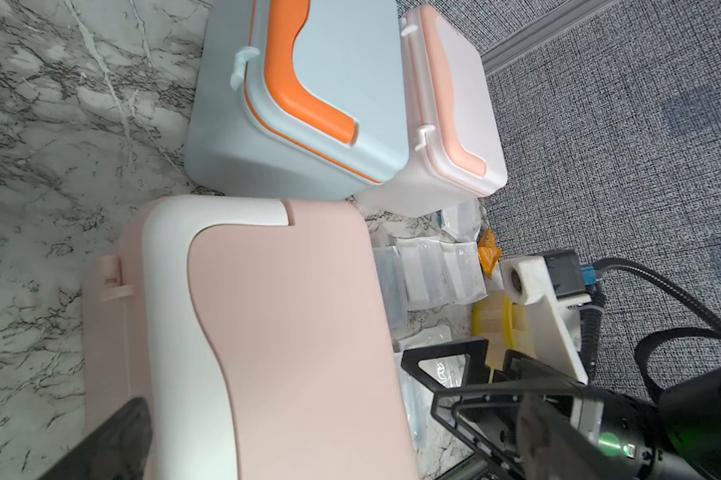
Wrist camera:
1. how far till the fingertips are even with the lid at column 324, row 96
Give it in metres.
0.204 m or so.
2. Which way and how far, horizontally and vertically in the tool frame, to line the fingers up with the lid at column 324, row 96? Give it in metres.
It's 0.001 m left and 0.035 m up in the gripper's frame.
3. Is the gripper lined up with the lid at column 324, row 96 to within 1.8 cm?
No
